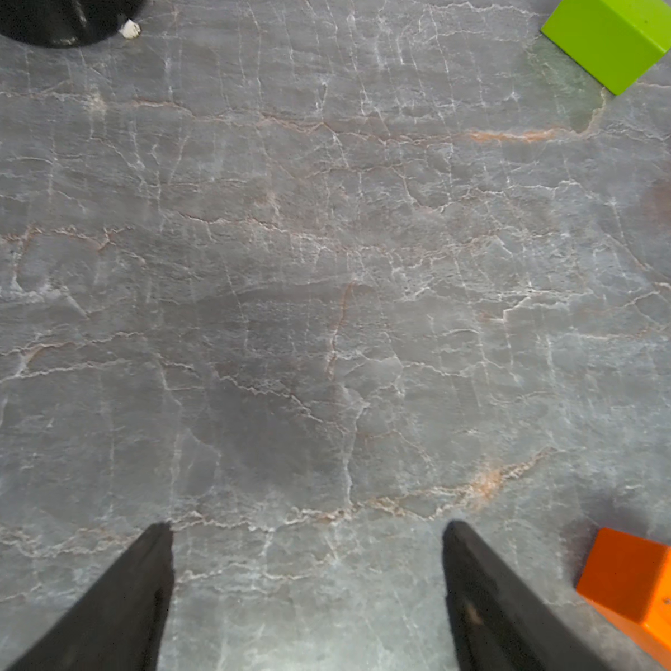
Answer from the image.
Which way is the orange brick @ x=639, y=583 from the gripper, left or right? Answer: right
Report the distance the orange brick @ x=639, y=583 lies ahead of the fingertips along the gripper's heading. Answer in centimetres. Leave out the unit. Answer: 2.3
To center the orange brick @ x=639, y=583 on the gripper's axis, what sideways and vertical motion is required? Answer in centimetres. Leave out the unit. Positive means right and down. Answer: (12.6, 5.3)
